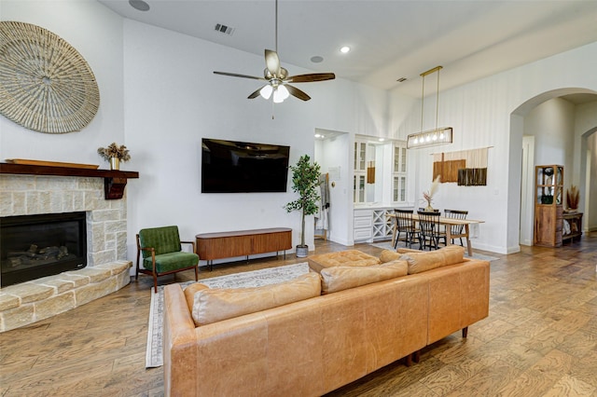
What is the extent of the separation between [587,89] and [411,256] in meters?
5.34

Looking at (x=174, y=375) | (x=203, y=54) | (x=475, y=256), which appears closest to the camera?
(x=174, y=375)

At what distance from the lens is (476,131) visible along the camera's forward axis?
20.7ft

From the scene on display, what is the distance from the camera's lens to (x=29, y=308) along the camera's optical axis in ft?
8.95

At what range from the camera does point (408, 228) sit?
227 inches

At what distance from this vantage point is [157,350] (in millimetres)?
2305

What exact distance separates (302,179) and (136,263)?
3123mm

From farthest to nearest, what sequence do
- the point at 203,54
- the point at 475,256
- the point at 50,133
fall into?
the point at 475,256, the point at 203,54, the point at 50,133

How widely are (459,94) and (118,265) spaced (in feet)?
25.5

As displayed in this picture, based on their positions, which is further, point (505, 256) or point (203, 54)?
point (505, 256)

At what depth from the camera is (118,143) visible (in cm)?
396

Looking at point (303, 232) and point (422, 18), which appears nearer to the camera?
point (422, 18)

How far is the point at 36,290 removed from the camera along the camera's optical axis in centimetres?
283

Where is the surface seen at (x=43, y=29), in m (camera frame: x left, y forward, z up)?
(2.96, 3.16, 1.97)

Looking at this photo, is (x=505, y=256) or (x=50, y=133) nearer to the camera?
(x=50, y=133)

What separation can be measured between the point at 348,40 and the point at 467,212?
4420 mm

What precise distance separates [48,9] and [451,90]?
7684 millimetres

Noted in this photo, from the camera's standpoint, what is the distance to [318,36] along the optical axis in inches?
176

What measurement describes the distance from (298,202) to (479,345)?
371 centimetres

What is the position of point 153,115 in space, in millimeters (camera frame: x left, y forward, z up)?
(2261, 4246, 1302)

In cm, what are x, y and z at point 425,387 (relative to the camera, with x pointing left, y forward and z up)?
(-89, 191, -132)

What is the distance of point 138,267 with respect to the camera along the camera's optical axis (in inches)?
153

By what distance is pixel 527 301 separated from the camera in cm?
333
